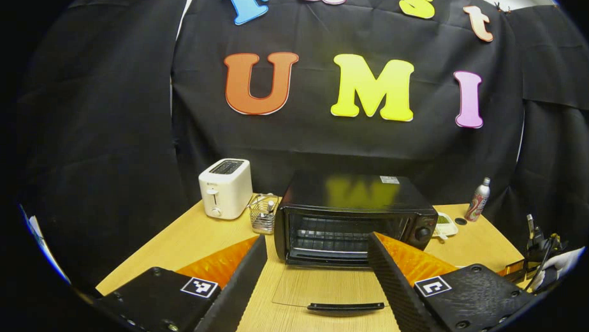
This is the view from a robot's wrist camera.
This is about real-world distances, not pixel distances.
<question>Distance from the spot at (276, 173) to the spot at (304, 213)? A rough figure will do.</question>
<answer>The actual distance between the spot at (304, 213) and the spot at (276, 173) is close to 46 centimeters.</answer>
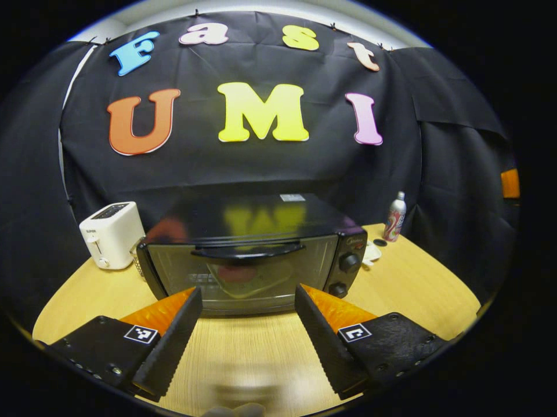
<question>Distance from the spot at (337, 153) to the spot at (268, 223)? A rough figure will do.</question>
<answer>The actual distance between the spot at (268, 223) and the spot at (337, 153) is close to 56 centimeters.</answer>
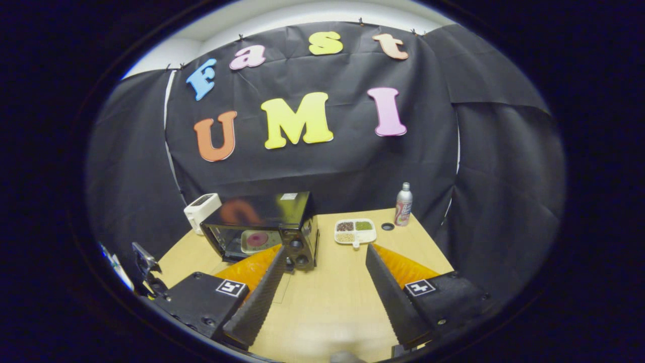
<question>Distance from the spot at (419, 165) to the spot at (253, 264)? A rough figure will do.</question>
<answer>The actual distance between the spot at (253, 264) and the spot at (419, 165) is close to 90 centimeters.</answer>
